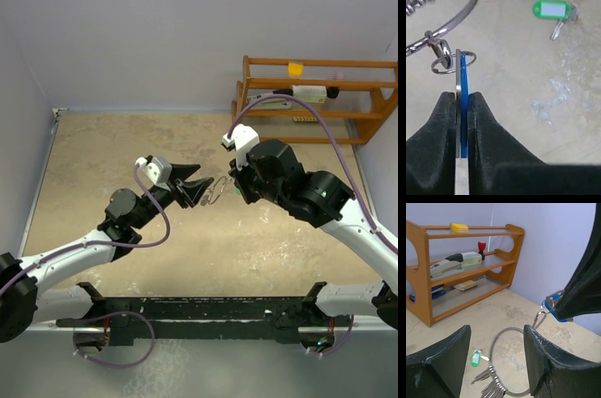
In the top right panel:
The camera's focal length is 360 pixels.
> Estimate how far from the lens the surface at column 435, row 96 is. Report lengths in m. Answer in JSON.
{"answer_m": 0.437}
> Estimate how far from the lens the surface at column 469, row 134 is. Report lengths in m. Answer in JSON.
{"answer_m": 0.101}
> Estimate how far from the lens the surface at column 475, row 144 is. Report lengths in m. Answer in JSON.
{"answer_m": 0.092}
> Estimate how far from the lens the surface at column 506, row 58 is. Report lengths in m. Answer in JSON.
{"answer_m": 0.453}
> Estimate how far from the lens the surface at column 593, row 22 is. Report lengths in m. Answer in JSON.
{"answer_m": 0.474}
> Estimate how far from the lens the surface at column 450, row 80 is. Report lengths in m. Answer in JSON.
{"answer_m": 0.440}
